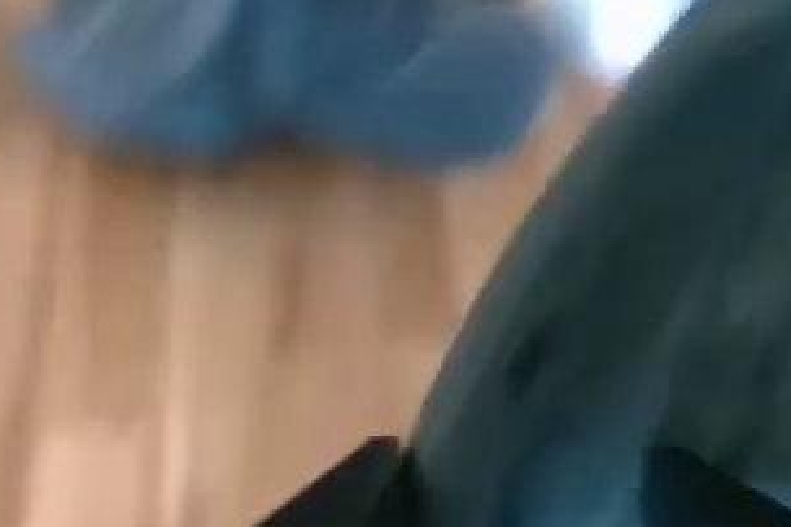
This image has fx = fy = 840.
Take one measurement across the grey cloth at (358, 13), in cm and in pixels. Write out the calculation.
Real size ≈ 23.3 cm
Edge pixels: (54, 3), (526, 20)
Size in pixels = √((526 − 54)² + (20 − 3)²) = 472 px
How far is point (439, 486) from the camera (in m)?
0.104
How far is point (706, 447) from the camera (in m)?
0.111
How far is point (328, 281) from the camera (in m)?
0.385
